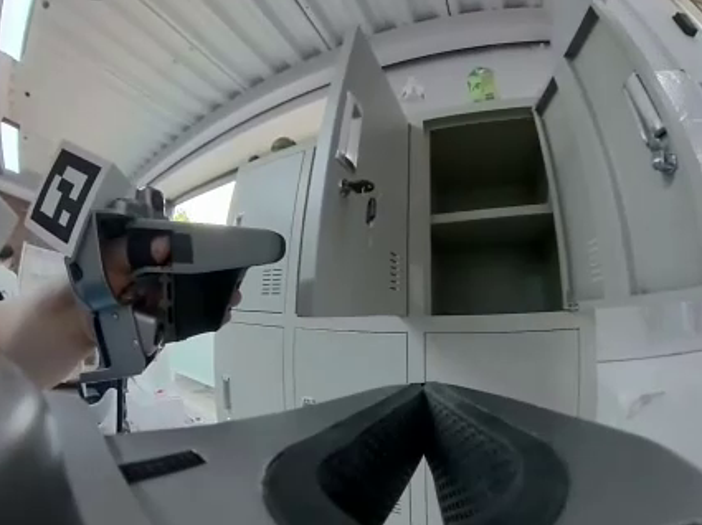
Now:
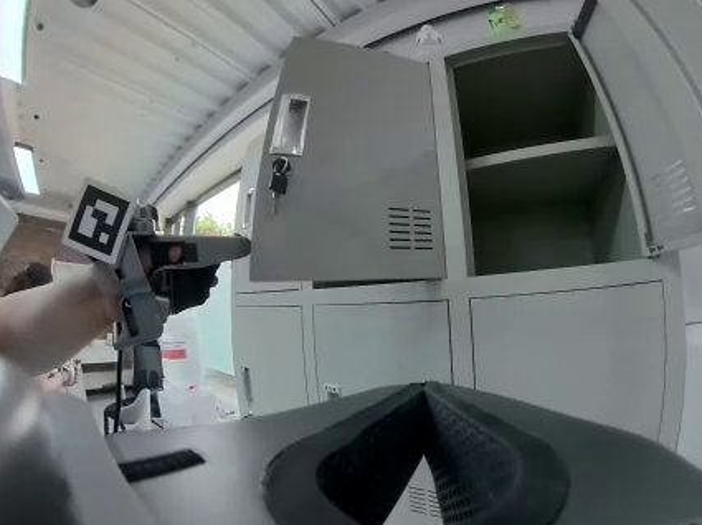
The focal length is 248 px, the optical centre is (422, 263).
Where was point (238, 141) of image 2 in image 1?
[223, 149]
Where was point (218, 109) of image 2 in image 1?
[208, 114]
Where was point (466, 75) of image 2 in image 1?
[440, 136]
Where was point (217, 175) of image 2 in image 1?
[198, 179]
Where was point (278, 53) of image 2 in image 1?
[273, 68]
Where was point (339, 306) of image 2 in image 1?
[317, 330]
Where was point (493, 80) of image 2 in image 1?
[463, 141]
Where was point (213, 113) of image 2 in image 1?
[203, 117]
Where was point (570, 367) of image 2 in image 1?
[501, 391]
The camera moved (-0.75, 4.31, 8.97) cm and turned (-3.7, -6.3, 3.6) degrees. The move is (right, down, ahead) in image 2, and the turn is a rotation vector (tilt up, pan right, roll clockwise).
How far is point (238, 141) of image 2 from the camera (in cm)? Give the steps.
Same point in image 1: (223, 149)
Lens distortion: too large to triangulate
Depth ≈ 152.4 cm
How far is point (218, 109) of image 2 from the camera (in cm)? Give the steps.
Same point in image 1: (208, 114)
Lens distortion: too large to triangulate
Depth ≈ 147.7 cm
